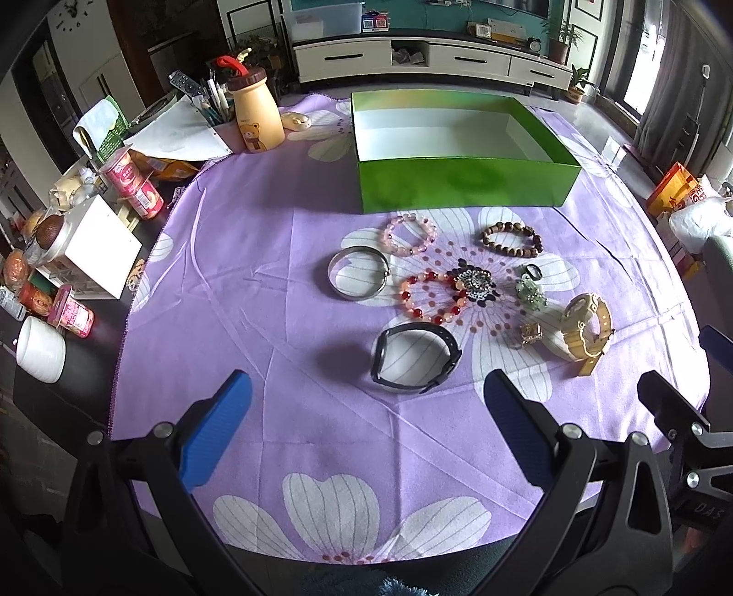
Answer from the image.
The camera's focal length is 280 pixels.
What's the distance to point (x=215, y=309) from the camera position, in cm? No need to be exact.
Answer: 26 cm from the camera.
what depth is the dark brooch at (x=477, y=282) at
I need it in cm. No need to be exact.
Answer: I'd say 26 cm.
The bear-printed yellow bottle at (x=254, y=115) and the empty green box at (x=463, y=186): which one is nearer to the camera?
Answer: The empty green box is in front.
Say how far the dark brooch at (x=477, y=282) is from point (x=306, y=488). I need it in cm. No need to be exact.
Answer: Around 24 cm, point to point.
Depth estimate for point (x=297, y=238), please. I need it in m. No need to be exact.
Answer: It's roughly 0.30 m from the lens.
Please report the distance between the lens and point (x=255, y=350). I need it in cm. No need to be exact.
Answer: Somewhere near 24 cm.
